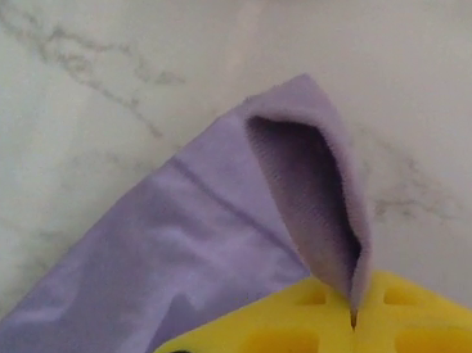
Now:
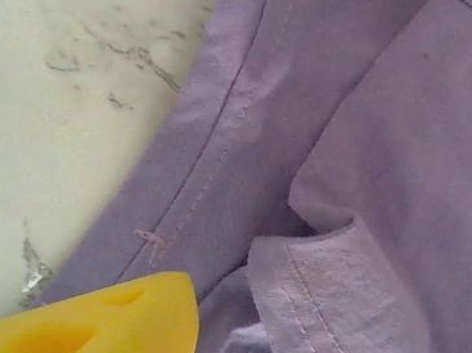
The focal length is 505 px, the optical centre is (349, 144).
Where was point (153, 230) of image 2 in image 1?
out of view
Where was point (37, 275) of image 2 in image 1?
out of view
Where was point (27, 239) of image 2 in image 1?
out of view
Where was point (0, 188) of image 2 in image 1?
out of view
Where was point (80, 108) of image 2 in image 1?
out of view
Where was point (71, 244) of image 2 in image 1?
out of view
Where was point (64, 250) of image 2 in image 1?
out of view
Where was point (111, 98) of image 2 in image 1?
out of view
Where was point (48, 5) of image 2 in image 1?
out of view
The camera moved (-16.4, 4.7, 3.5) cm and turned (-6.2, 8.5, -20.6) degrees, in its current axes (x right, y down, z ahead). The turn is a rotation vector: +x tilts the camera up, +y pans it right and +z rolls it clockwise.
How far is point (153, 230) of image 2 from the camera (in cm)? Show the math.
In image 1: out of view, so can't triangulate
Estimated depth: about 13.6 cm
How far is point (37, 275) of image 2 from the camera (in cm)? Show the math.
In image 1: out of view, so can't triangulate
Estimated depth: about 12.7 cm
